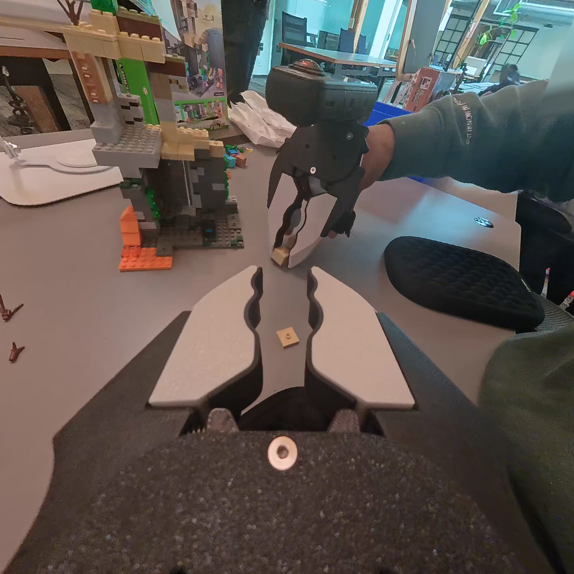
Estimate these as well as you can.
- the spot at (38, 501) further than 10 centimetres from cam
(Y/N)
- Y
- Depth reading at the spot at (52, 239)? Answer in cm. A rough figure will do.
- That's 26 centimetres.
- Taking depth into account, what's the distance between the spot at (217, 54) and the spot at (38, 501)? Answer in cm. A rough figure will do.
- Approximately 71 centimetres.
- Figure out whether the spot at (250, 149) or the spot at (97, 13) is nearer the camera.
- The spot at (97, 13) is closer to the camera.
